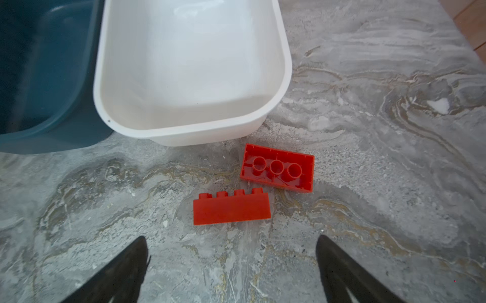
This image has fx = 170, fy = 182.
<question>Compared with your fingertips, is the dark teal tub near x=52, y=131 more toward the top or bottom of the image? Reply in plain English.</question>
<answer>The dark teal tub near x=52, y=131 is closer to the top edge than the fingertips.</answer>
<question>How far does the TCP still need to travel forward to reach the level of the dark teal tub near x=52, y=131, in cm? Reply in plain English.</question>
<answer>The approach depth from the fingertips to the dark teal tub near x=52, y=131 is about 7.6 cm.</answer>
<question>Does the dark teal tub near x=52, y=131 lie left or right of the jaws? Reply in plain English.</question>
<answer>From the hand's current position, the dark teal tub near x=52, y=131 is to the left.</answer>
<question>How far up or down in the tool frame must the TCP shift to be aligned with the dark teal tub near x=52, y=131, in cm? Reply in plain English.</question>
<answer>For the arm to point straight at the dark teal tub near x=52, y=131, its up/down shift in the tool frame is 3.4 cm up.</answer>
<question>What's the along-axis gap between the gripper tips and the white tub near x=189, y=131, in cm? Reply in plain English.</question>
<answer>The gripper's remaining advance to be level with the white tub near x=189, y=131 is 6.1 cm.</answer>
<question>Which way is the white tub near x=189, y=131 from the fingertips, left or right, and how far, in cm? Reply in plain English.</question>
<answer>Lining my fingers up with the white tub near x=189, y=131 takes a sideways move of 3.5 cm left.</answer>
